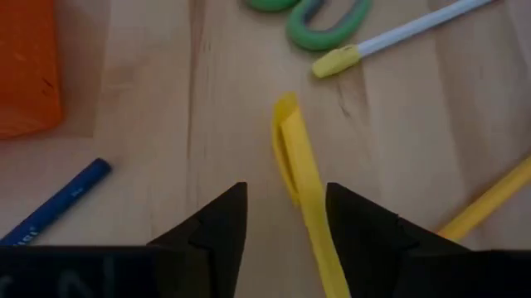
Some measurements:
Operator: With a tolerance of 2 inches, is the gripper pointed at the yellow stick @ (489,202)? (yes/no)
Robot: No
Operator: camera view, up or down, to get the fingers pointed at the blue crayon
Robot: I'd say down.
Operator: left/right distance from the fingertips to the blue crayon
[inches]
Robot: Probably 4.2 inches left.
